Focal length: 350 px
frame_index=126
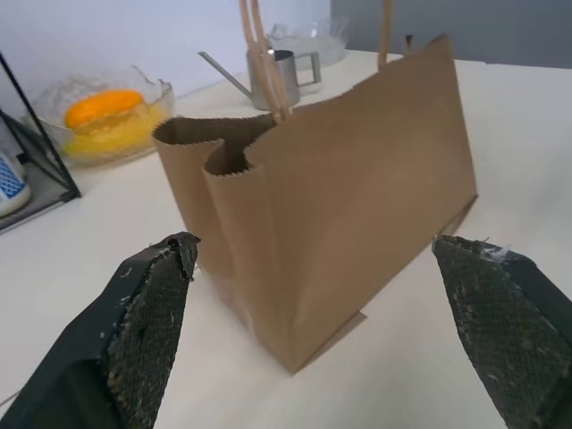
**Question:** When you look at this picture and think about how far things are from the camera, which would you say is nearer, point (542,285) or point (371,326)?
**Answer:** Point (542,285).

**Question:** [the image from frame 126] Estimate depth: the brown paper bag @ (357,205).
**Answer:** 20.8 cm.

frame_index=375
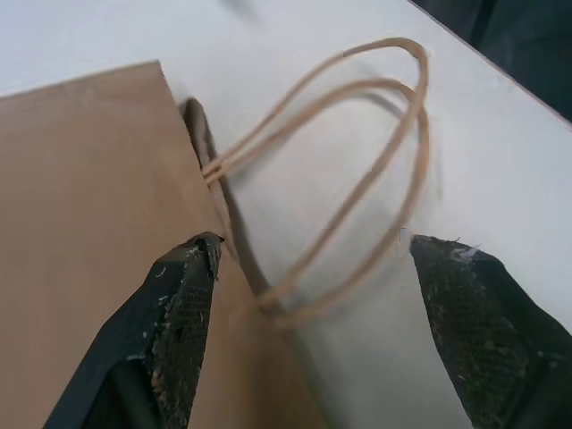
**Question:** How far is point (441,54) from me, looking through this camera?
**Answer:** 14.5 cm.

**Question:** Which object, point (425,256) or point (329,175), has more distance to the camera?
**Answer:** Point (329,175).

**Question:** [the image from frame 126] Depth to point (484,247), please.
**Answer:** 7.9 cm.

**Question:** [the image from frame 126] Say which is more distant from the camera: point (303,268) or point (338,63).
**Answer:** Point (338,63).

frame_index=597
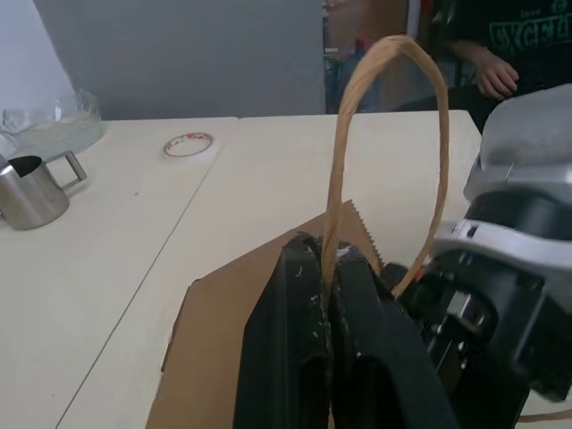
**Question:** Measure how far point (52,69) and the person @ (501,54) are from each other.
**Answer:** 110.0 cm.

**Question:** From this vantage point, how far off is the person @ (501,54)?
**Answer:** 95.8 cm.

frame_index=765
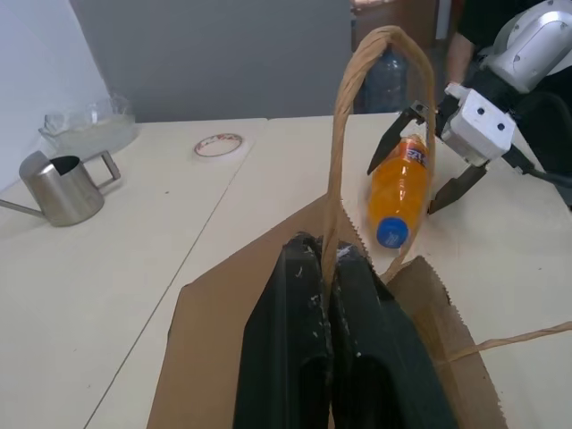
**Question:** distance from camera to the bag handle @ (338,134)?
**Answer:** 7.9 cm.

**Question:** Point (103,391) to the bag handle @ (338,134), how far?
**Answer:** 30.6 cm.

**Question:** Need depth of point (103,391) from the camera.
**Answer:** 28.6 cm.

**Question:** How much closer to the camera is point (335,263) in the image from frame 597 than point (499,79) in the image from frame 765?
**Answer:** 22.3 cm.

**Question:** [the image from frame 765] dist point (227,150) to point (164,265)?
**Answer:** 26.9 cm.

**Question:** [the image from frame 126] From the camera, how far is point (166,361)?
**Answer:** 8.1 cm.

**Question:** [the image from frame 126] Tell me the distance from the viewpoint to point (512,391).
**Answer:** 6.9 cm.

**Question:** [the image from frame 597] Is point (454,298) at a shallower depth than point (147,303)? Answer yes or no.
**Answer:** Yes.

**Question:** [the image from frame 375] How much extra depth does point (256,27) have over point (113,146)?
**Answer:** 3.3 cm.

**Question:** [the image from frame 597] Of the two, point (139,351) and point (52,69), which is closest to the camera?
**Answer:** Point (139,351).

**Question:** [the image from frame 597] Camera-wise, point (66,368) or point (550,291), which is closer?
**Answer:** Point (550,291).

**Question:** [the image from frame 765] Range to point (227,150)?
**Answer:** 60.4 cm.

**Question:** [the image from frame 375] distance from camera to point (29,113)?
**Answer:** 15.9 cm.

